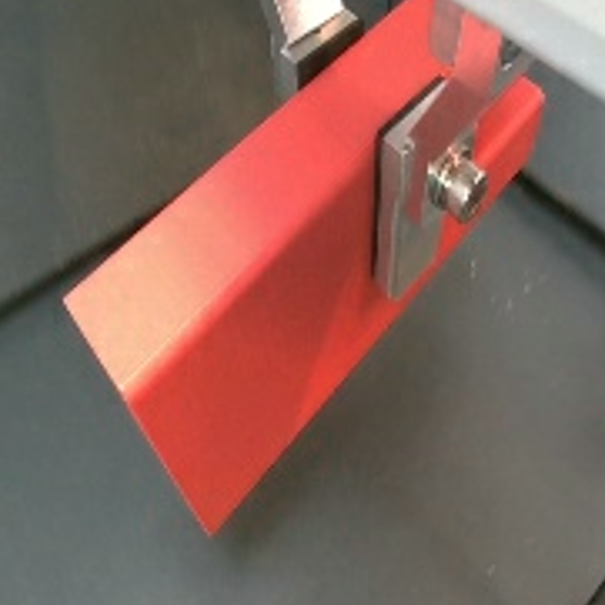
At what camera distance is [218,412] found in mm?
123

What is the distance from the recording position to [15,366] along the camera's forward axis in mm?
212

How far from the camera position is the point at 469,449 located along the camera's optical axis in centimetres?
19.2

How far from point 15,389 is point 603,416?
230 mm

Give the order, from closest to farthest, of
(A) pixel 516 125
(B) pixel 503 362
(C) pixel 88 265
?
(A) pixel 516 125, (B) pixel 503 362, (C) pixel 88 265

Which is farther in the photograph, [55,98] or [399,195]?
[55,98]

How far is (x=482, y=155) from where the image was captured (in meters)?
0.159

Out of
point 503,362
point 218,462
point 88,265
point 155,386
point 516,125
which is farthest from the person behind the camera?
point 88,265

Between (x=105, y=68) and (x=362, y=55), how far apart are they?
14.5 cm

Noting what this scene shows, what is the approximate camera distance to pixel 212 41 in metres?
0.256

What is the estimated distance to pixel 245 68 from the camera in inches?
10.42

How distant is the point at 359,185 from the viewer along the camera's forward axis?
0.397ft

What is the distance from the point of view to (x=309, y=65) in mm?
133

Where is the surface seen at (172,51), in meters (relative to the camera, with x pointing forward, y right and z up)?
(0.247, -0.060, 0.087)

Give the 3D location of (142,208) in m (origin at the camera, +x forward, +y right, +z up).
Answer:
(0.242, -0.072, 0.032)

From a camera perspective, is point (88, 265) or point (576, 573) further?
point (88, 265)

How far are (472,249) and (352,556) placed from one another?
12.7cm

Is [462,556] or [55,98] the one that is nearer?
[462,556]

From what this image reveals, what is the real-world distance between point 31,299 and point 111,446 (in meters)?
0.068

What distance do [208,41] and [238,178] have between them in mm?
157

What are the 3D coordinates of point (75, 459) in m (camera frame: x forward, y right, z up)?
(0.191, -0.081, -0.043)

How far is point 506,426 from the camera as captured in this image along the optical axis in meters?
0.196
